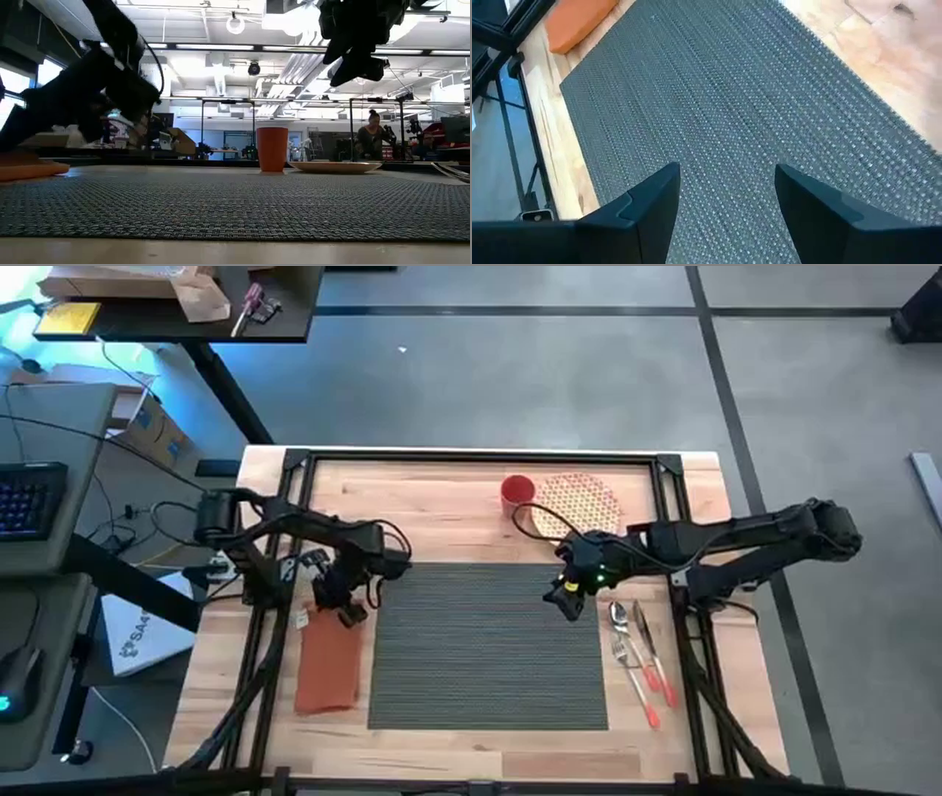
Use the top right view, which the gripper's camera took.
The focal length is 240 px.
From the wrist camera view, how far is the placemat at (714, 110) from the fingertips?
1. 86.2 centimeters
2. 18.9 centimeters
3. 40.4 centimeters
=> 2
